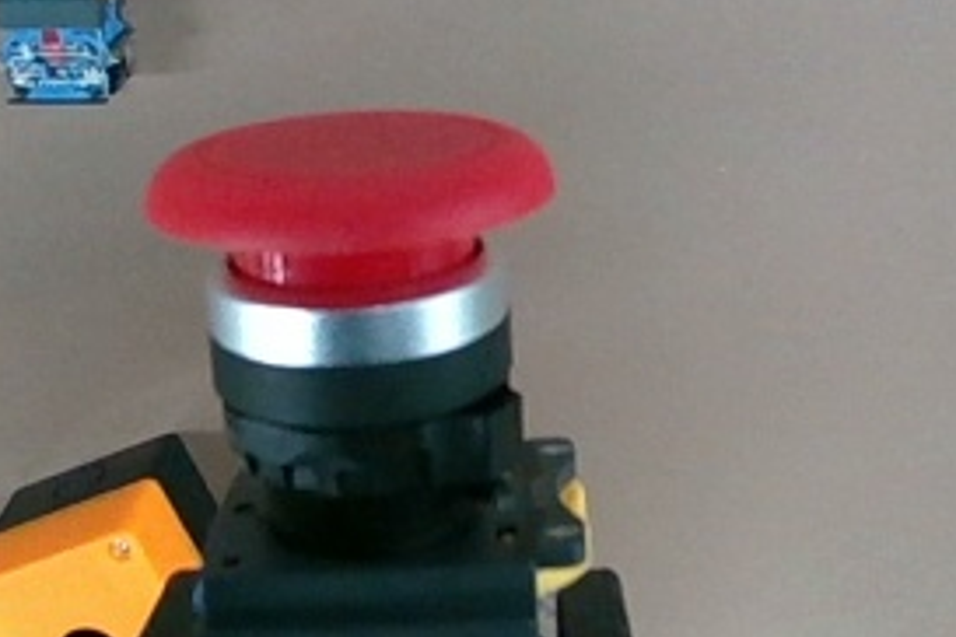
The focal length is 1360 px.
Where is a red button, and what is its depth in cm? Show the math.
Pixel: (344, 208)
Edges: (148, 210), (534, 210)
Size in the image = 534 - 148 = 386 px
Actual size ≈ 3.9 cm
Depth = focal length * actual size / size in the image = 1360 * 3.9 / 386 = 13.7 cm
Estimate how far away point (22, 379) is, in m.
0.491
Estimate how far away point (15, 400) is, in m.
0.494
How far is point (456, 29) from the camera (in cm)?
44.2
